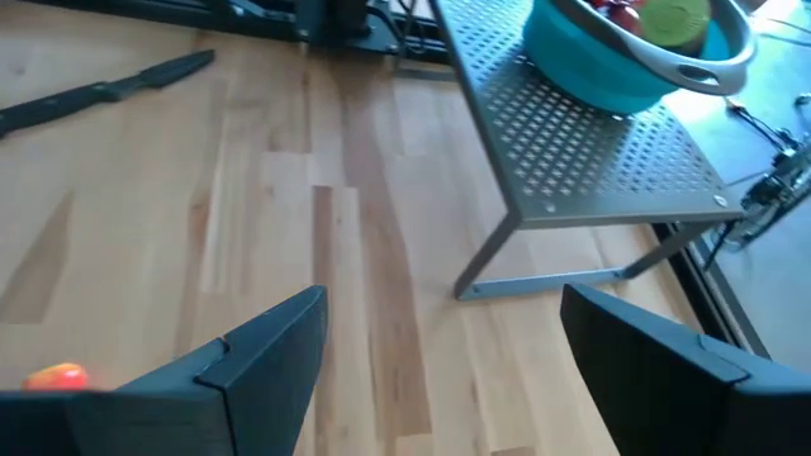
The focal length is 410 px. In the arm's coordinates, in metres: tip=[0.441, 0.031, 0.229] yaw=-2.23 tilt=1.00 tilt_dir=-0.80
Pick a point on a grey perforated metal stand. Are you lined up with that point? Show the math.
Grey perforated metal stand: at (596, 169)
Going straight down, the gripper lands at: (359, 441)
Gap right in the picture ~ 0.155 m
Gap up in the picture ~ 0.174 m
Picture right, in the arm's axes = (cos(yaw), sin(yaw)) = (cos(-2.23), sin(-2.23)) = (-0.612, -0.790)
Picture up, in the arm's axes = (-sin(yaw), cos(yaw)) = (0.790, -0.612)
Move = gap right * picture right + gap up * picture up = 0.155 * (-0.612, -0.790) + 0.174 * (0.790, -0.612) = (0.043, -0.229) m
New position = tip + move = (0.441, 0.031) + (0.043, -0.229) = (0.484, -0.198) m
Length of the move = sqrt(0.043**2 + (-0.229)**2) = 0.233 m
Lined up (within 0.02 m)? 0.233 >= 0.02, so no
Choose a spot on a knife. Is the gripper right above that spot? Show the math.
Knife: at (38, 112)
Going straight down, the gripper lands at: (359, 441)
Gap right in the picture ~ -0.304 m
Gap up in the picture ~ 0.242 m
Picture right, in the arm's axes = (cos(yaw), sin(yaw)) = (cos(-2.23), sin(-2.23)) = (-0.612, -0.790)
Picture up, in the arm's axes = (-sin(yaw), cos(yaw)) = (0.790, -0.612)
Move = gap right * picture right + gap up * picture up = -0.304 * (-0.612, -0.790) + 0.242 * (0.790, -0.612) = (0.377, 0.092) m
New position = tip + move = (0.441, 0.031) + (0.377, 0.092) = (0.818, 0.123) m
Length of the move = sqrt(0.377**2 + 0.092**2) = 0.388 m
Lined up (within 0.02 m)? 0.388 >= 0.02, so no
